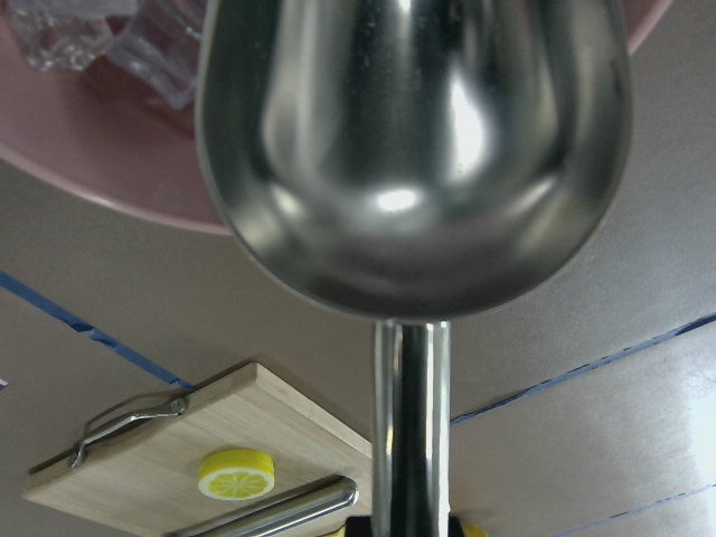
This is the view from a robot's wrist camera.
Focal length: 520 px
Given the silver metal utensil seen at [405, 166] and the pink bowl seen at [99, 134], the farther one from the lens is the pink bowl.
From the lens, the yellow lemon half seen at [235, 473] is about 398 mm away.
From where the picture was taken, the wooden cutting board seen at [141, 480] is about 417 mm away.
